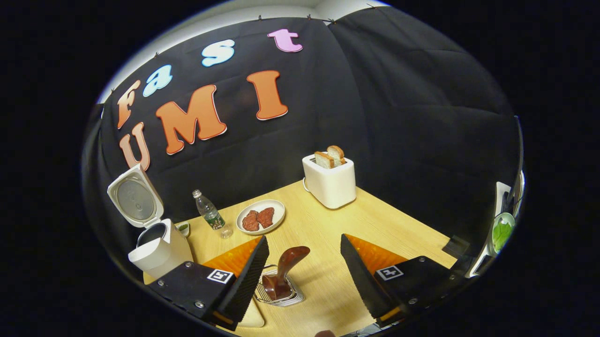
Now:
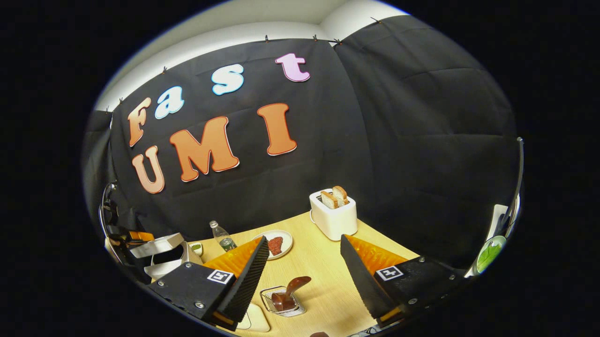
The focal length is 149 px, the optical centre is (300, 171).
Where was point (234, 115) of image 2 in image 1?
[222, 83]
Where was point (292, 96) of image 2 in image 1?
[284, 65]
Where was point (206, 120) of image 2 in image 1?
[193, 90]
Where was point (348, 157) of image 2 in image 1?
[342, 125]
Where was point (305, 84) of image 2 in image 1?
[297, 55]
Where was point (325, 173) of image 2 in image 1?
[318, 138]
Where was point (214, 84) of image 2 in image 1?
[204, 58]
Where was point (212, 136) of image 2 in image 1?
[199, 104]
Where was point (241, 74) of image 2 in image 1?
[232, 47]
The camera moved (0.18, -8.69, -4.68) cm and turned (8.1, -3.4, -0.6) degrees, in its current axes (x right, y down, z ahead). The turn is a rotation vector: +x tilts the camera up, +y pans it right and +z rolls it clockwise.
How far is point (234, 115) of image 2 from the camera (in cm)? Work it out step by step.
Same point in image 1: (222, 83)
Lens distortion: too large to triangulate
Depth ≈ 66.0 cm
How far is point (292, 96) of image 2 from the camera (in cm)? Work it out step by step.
Same point in image 1: (284, 65)
Lens distortion: too large to triangulate
Depth ≈ 73.0 cm
